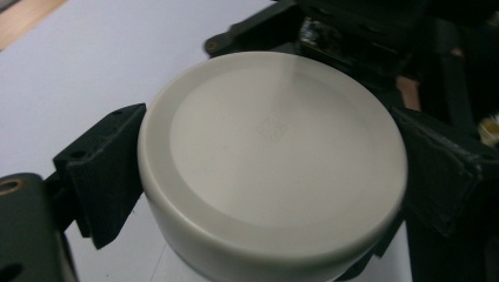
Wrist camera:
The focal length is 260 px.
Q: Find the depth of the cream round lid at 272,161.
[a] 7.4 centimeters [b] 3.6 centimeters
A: [a] 7.4 centimeters
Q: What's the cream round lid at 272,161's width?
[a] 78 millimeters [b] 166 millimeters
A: [a] 78 millimeters
